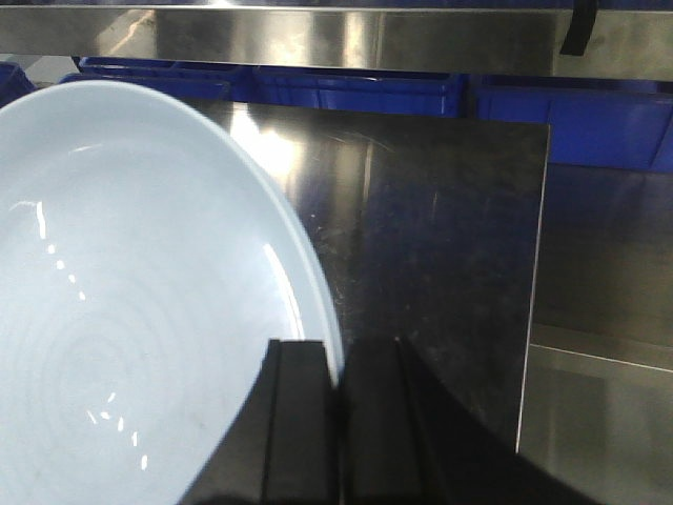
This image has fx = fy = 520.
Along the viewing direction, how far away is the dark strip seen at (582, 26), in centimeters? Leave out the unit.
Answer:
39.0
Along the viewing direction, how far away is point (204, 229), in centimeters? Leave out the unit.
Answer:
15.5
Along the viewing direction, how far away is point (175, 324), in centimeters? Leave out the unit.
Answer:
15.6
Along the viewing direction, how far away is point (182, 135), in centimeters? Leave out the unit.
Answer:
14.9
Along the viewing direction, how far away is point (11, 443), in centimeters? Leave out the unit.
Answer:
15.9
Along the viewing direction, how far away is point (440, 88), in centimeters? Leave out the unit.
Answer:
92.4
